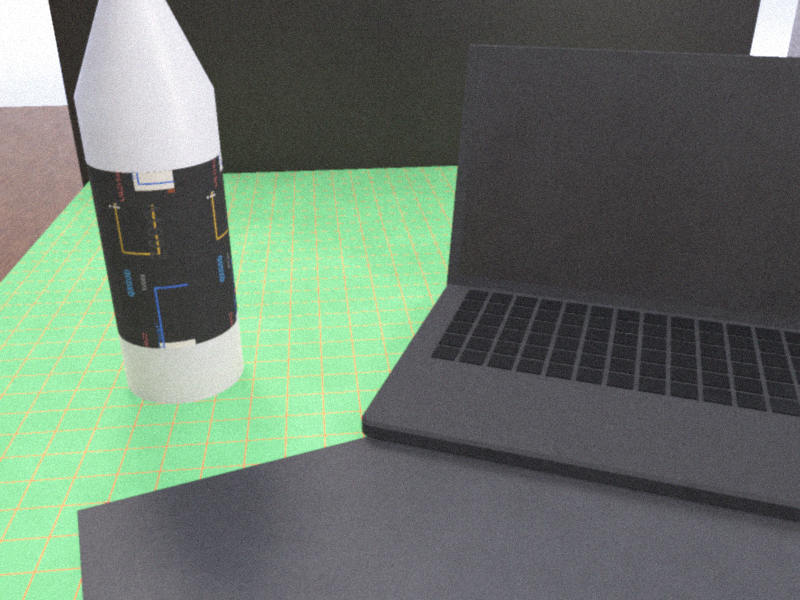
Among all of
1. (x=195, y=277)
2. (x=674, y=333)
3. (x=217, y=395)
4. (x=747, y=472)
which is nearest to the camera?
(x=747, y=472)

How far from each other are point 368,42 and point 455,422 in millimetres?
592

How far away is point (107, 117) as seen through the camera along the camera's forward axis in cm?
39.9

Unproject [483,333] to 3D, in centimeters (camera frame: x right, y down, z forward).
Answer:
(5.9, 2.4, 53.1)

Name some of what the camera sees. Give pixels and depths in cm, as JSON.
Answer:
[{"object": "laptop", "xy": [619, 277], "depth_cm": 56.7}]

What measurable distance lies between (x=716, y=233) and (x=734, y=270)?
30mm

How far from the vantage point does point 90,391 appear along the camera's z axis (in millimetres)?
489

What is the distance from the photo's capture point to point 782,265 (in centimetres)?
53.3

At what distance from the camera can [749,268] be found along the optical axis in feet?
1.77

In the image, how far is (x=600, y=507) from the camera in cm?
38.8

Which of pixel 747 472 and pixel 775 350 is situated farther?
pixel 775 350

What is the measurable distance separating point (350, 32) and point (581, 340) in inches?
20.76

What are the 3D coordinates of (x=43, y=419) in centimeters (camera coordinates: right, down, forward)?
(-21.8, 7.3, 46.1)

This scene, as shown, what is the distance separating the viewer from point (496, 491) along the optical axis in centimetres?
39.9

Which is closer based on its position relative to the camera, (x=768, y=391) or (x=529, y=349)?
(x=768, y=391)

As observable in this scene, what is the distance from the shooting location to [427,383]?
473 millimetres

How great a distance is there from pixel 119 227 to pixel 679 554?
1.119 feet

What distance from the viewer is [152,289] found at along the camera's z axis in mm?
441
